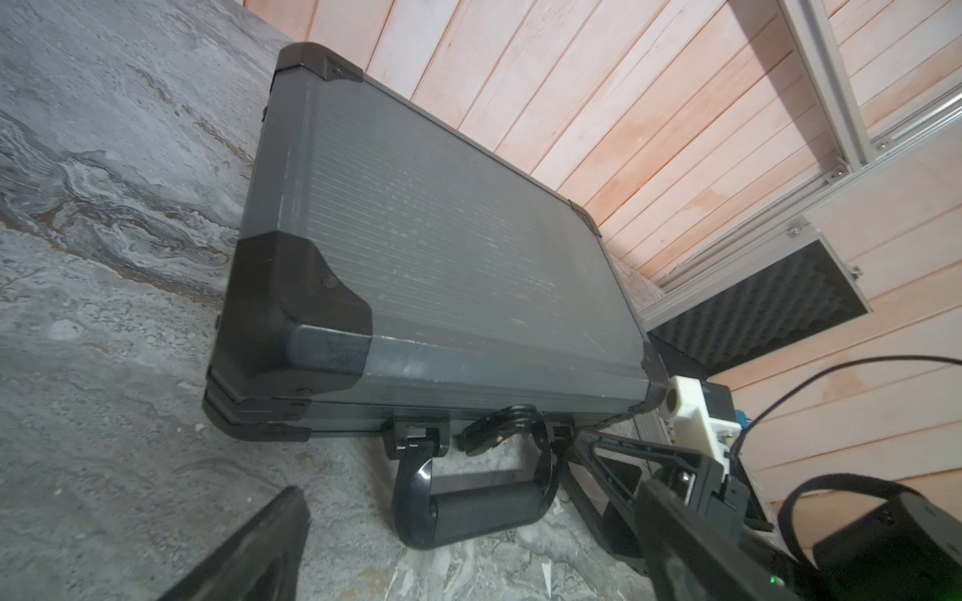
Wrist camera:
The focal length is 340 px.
required lateral move for the dark grey case located at column 426, row 293 ... Left.
Wrist-cam up/down from the gripper axis toward the handle located at column 436, row 520 ... Down.
the handle located at column 436, row 520 left or right of hand ... Left.
the dark grey case located at column 426, row 293 vertical displacement from end effector boresight, wrist camera ... 0.022 m up.
